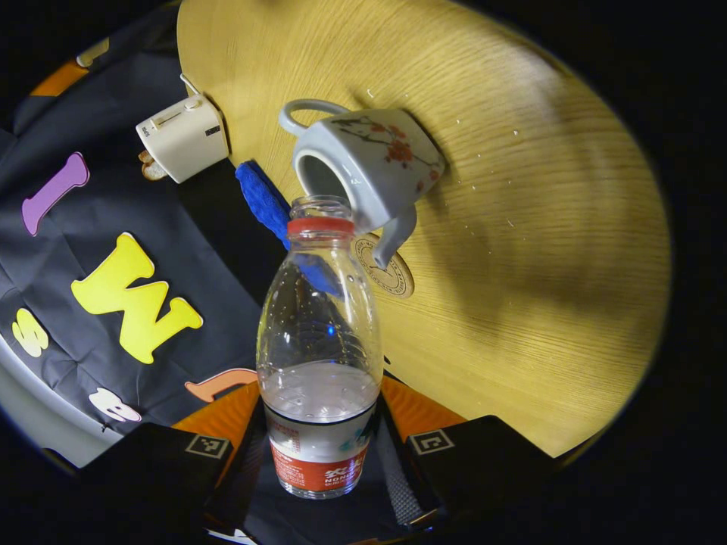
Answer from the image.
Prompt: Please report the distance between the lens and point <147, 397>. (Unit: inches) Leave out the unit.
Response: 17.3

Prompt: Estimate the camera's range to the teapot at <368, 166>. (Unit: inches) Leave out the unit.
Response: 3.3

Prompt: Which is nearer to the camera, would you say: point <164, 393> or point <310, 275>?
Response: point <310, 275>

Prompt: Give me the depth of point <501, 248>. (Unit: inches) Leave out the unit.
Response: 4.9

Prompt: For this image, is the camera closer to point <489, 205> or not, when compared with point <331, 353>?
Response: no

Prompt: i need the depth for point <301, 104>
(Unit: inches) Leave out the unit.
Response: 3.8

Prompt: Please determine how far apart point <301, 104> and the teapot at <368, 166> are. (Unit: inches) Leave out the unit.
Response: 2.7

